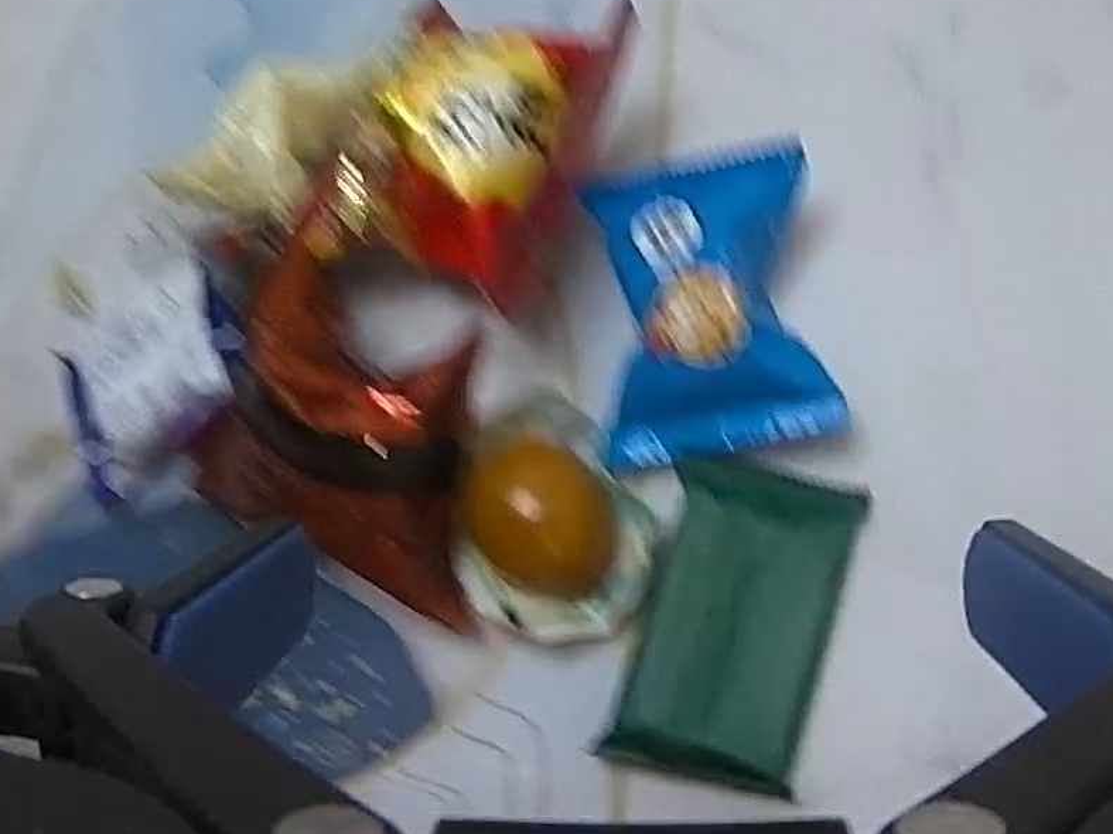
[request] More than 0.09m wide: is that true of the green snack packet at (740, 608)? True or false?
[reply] False
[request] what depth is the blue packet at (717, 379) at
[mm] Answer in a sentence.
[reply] In this image, the depth of the blue packet at (717, 379) is roughly 281mm.
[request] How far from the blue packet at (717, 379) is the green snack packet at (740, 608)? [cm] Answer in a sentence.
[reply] The green snack packet at (740, 608) and the blue packet at (717, 379) sit about 6.2cm from each other.
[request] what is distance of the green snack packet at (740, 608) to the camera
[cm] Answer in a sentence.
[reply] The z-distance from the camera to the green snack packet at (740, 608) is 26.7cm.
